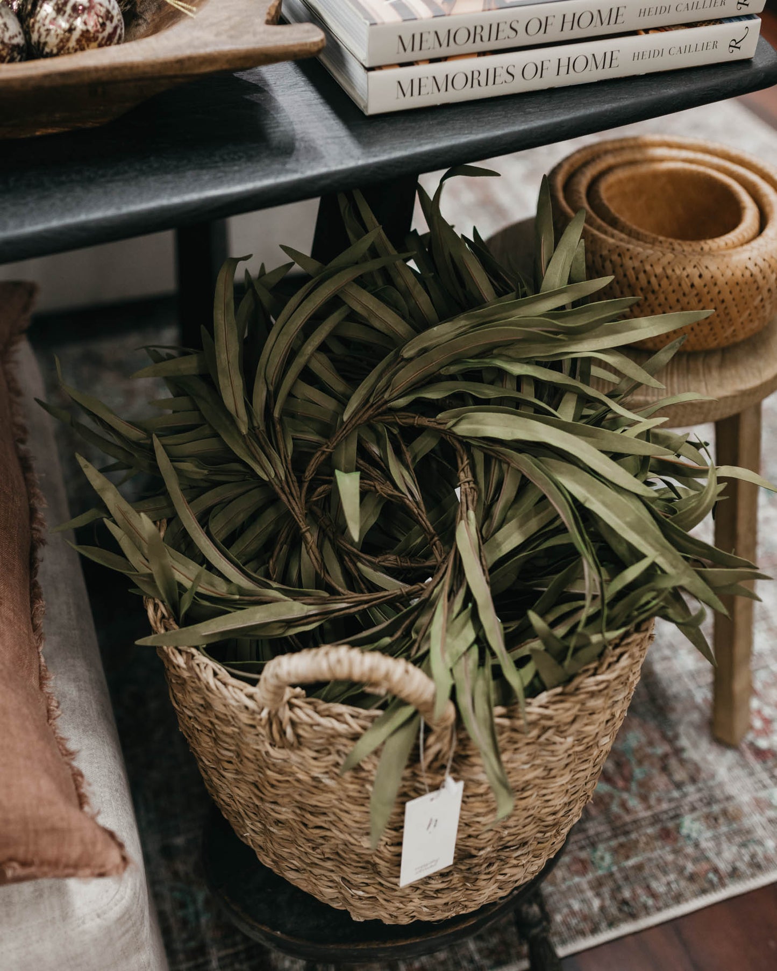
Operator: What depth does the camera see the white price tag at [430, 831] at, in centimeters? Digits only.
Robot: 99.0
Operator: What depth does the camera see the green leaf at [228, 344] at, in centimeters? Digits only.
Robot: 112.5
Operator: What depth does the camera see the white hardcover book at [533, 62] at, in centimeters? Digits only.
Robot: 102.6
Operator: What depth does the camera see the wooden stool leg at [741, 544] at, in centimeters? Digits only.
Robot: 142.0
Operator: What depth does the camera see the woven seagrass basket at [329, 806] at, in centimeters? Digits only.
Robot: 100.2
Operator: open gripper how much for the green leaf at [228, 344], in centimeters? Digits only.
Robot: 2.1
